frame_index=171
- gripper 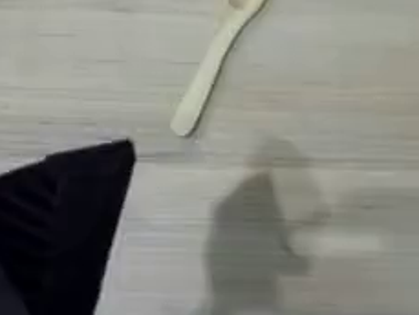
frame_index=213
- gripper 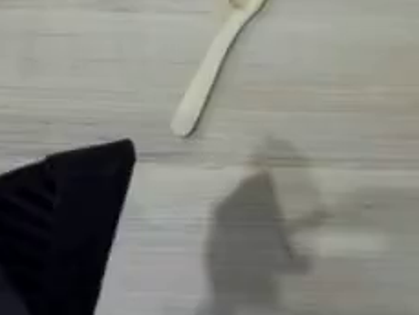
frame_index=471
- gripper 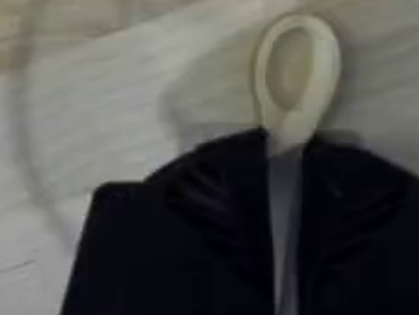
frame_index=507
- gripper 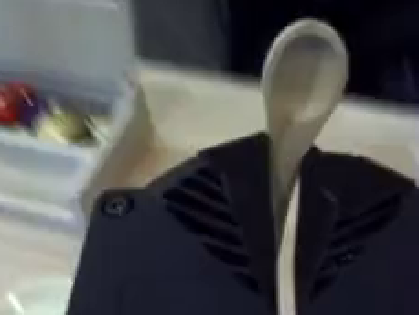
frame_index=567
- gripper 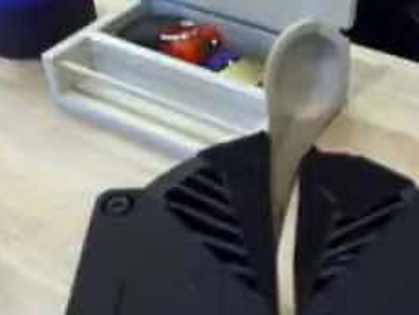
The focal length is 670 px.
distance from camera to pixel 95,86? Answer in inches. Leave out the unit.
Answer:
19.5
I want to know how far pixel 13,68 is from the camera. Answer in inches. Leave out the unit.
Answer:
21.6
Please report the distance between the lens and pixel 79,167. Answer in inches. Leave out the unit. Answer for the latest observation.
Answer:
17.7
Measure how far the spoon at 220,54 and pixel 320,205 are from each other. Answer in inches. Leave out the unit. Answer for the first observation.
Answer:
4.2
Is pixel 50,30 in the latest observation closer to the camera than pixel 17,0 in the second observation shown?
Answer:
no
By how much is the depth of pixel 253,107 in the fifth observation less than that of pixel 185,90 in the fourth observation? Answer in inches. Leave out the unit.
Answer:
7.4
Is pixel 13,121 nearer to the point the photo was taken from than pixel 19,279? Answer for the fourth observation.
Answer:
no
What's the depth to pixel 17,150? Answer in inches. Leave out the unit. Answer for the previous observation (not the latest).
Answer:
21.2
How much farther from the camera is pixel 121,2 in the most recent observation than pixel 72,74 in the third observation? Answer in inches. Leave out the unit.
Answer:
16.1
